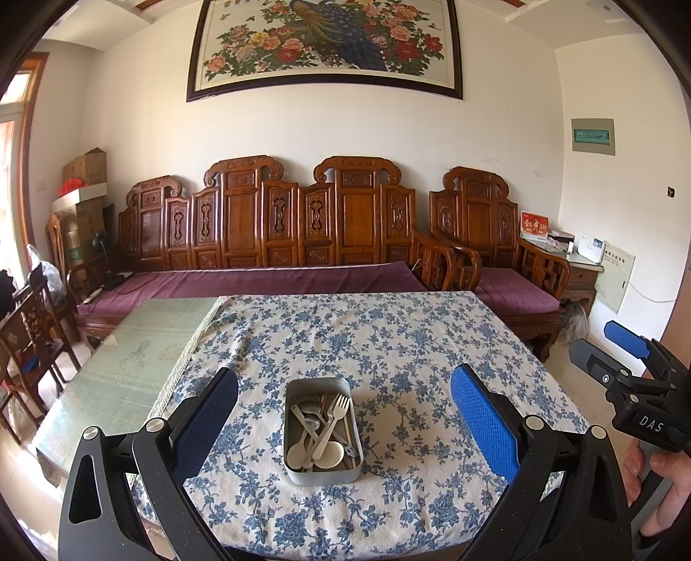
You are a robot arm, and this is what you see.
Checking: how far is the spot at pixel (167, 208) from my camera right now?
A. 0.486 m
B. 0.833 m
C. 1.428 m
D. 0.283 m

C

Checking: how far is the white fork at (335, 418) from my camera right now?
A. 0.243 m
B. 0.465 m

B

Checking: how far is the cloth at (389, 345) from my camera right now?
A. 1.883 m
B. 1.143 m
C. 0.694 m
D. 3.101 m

C

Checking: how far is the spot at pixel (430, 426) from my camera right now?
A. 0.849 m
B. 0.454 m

B

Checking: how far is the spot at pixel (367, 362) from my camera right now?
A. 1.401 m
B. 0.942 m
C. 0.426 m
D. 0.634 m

D

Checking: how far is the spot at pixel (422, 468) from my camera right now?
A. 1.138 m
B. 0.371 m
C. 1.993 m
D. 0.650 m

B

